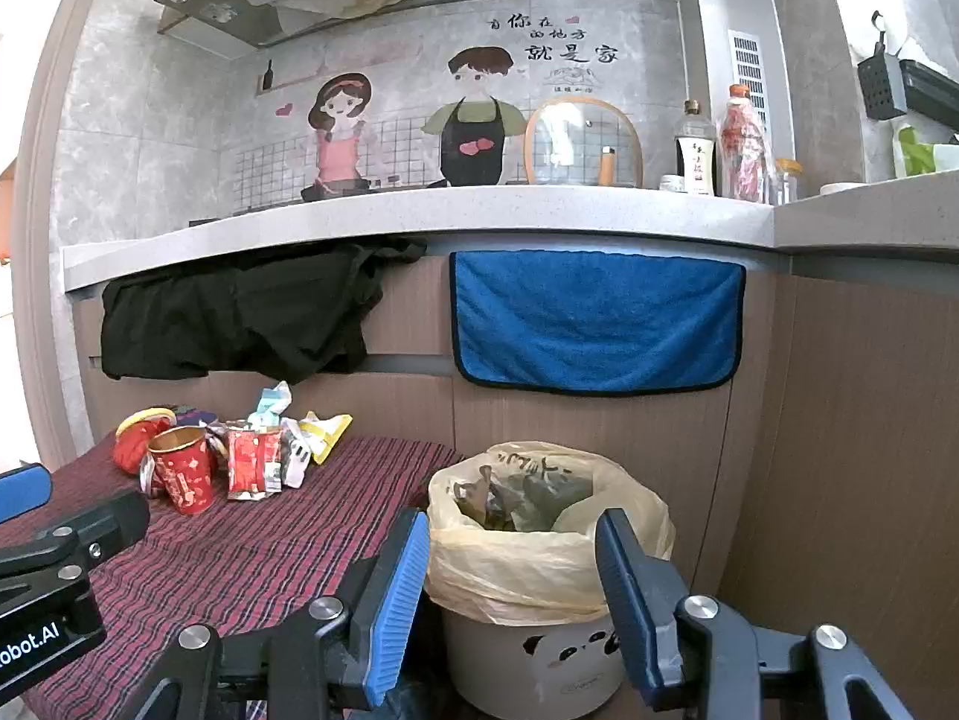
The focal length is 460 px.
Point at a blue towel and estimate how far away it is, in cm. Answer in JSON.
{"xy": [536, 318], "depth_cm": 54.3}
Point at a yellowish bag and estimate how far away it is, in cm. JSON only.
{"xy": [491, 577], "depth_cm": 38.2}
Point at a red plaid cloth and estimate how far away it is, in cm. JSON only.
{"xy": [235, 566], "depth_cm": 34.1}
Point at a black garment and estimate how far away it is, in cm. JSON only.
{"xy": [475, 167], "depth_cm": 103.1}
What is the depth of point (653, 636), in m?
0.070
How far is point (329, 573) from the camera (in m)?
0.347
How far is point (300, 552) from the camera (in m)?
0.370
